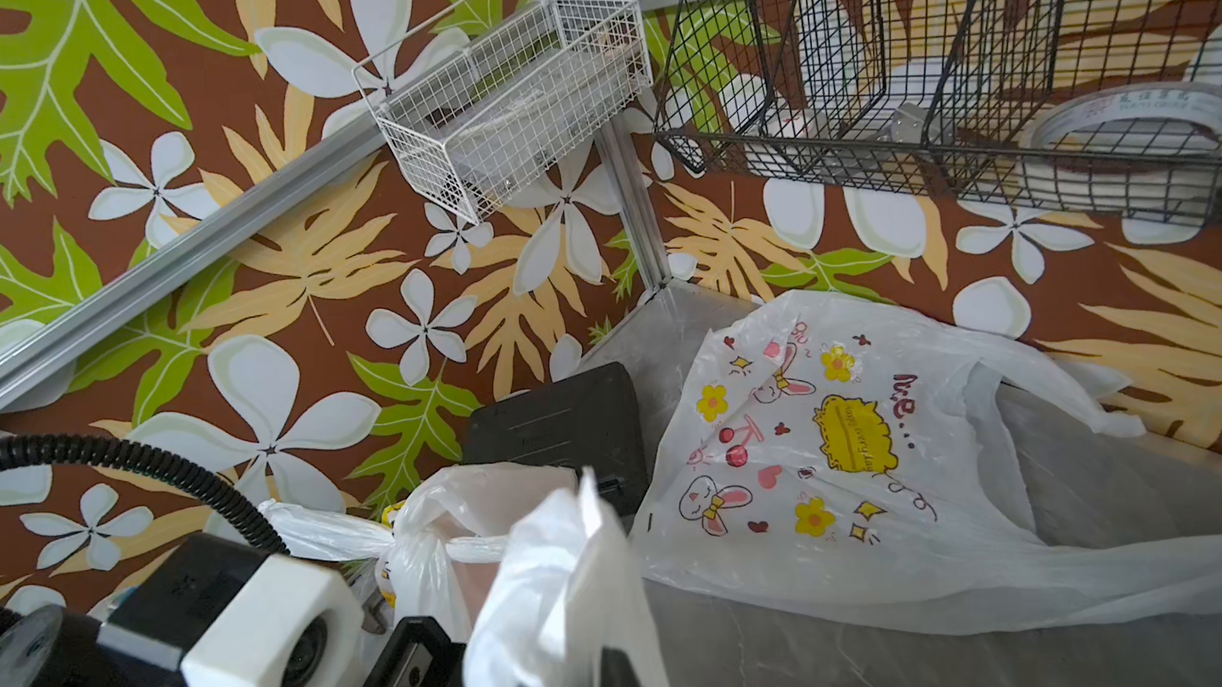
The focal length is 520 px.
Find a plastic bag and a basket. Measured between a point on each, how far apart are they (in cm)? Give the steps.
Plastic bag: pixel (835, 450), depth ≈ 53.1 cm
Basket: pixel (546, 111), depth ≈ 51.1 cm
Gap across the image ≈ 42.8 cm
Depth gap = 53.1 - 51.1 = 2.0 cm
Straight-line distance = sqrt(gap across the image^2 + depth gap^2) = sqrt(42.8^2 + 2.0^2) = 42.8 cm
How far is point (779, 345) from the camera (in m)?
0.603
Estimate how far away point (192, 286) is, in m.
0.530
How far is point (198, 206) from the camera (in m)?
0.509
